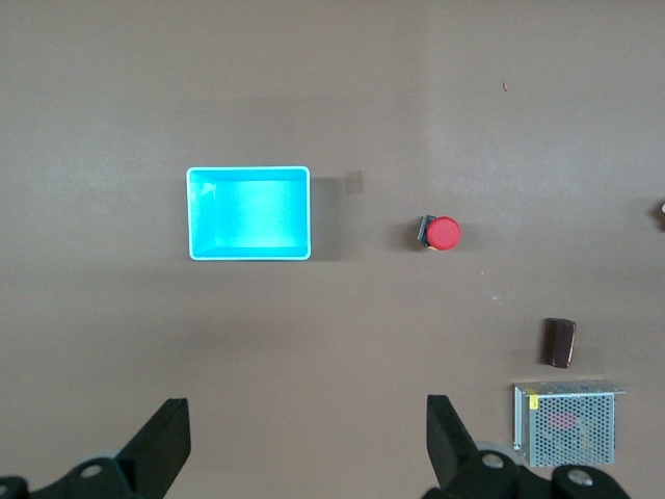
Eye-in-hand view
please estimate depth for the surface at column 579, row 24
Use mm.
506

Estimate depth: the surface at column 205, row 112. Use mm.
529

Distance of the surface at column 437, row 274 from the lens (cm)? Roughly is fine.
54

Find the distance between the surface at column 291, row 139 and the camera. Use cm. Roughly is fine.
53

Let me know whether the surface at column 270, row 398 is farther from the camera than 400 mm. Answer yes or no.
yes

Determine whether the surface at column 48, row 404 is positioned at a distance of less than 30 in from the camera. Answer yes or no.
yes

